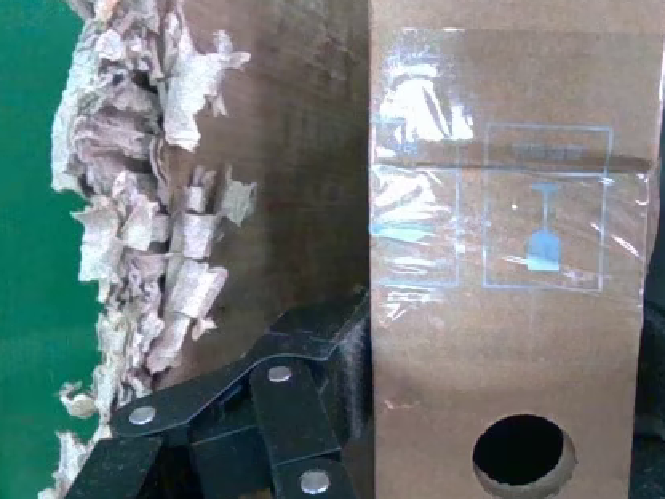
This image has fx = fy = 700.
### What depth would a depth sensor at the camera report for the cardboard box at (510, 195) in centimetres? Use a full sentence.
The z-distance from the camera to the cardboard box at (510, 195) is 13.4 cm.

### Does the spot at pixel (587, 317) appear closer to the camera than the spot at pixel (2, 227) in this picture? Answer yes or no.
Yes

### From where this photo was taken, how far away is the spot at pixel (426, 157) in centimetres? Use a full sentence.
The estimated depth of the spot at pixel (426, 157) from the camera is 13.7 cm.

### Work out whether the spot at pixel (31, 243) or the spot at pixel (454, 258) is the more distant one. Use a full sentence.
When the spot at pixel (31, 243) and the spot at pixel (454, 258) are compared by camera distance, the farther is the spot at pixel (31, 243).

### what's the real distance the cardboard box at (510, 195) to the spot at pixel (587, 317)
Report lengths in centimetres. Use a full sentence.
The distance of the cardboard box at (510, 195) from the spot at pixel (587, 317) is about 2.9 cm.

